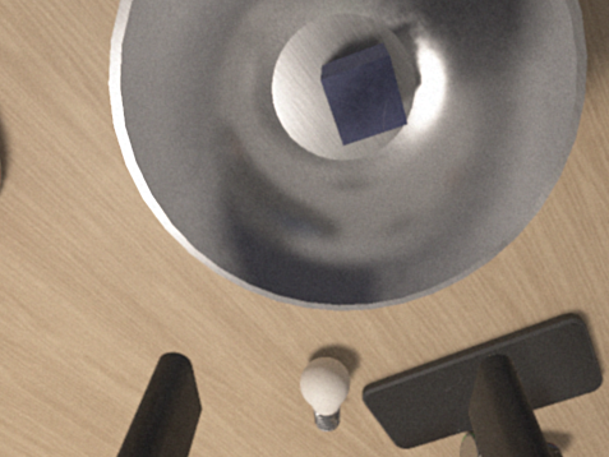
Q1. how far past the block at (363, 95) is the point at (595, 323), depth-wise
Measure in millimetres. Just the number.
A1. 87

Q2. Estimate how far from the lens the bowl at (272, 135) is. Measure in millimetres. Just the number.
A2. 213

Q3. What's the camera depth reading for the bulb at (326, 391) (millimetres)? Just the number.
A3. 263

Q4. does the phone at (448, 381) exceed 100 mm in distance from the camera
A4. yes

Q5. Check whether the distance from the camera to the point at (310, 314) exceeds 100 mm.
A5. yes

